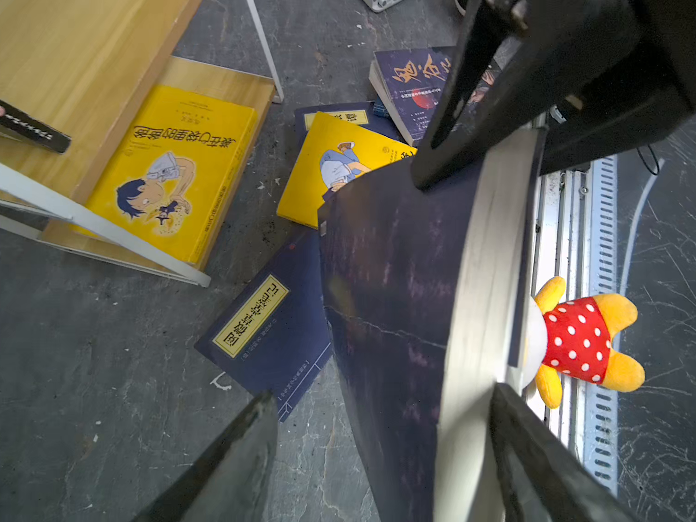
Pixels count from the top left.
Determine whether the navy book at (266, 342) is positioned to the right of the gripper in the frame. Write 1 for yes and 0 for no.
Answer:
0
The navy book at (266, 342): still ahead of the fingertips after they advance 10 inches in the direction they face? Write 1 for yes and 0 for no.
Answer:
0
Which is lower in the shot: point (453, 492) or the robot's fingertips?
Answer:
In the shot, point (453, 492) appears lower than the robot's fingertips.
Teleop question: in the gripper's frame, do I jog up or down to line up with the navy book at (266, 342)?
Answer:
Move down.
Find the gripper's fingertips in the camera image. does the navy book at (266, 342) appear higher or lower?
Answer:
The navy book at (266, 342) is higher in the camera image.
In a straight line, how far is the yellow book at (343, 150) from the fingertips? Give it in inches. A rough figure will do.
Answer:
14 inches away.
